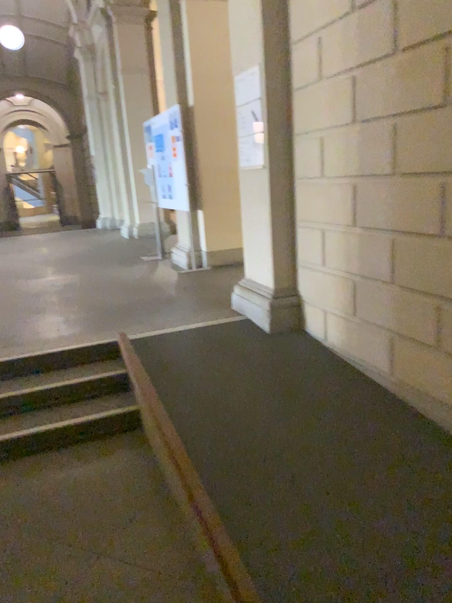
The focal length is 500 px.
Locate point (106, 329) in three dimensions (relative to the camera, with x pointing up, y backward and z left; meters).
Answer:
(-0.28, -3.99, 0.95)

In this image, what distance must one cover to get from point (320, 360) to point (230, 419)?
2.95ft

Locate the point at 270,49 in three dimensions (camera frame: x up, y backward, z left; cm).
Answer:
(167, -340, -31)

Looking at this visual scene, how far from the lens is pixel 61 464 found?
283 centimetres

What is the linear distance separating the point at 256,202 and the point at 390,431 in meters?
2.09

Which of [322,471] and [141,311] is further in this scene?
[141,311]

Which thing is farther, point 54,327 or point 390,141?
point 54,327

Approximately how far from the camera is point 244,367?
3180mm

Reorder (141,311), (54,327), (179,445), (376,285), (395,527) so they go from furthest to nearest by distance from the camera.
1. (141,311)
2. (54,327)
3. (376,285)
4. (179,445)
5. (395,527)

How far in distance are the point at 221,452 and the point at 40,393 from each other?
156cm

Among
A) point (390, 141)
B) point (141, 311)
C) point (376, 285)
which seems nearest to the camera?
point (390, 141)

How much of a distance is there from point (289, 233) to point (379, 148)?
1.09 meters

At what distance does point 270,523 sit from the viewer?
1.91m

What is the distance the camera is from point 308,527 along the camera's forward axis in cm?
189

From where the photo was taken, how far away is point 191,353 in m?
3.40

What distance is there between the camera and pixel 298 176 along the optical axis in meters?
3.49

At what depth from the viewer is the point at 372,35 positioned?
2.58m

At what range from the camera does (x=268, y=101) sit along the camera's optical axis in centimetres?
346

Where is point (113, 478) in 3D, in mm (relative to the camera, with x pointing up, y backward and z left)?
(-974, -2656, 596)

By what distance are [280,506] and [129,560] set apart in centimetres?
67

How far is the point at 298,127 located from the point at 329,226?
72cm

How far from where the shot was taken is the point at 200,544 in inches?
83.4

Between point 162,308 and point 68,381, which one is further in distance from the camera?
point 162,308
